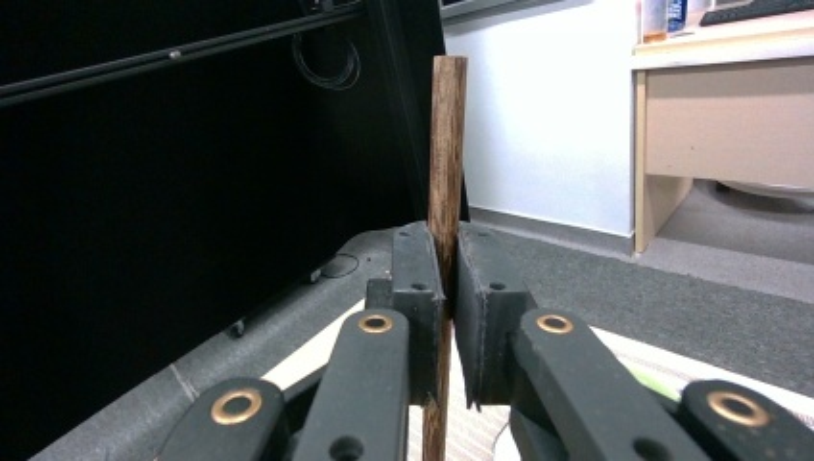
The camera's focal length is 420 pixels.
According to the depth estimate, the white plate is 153 centimetres from the camera.
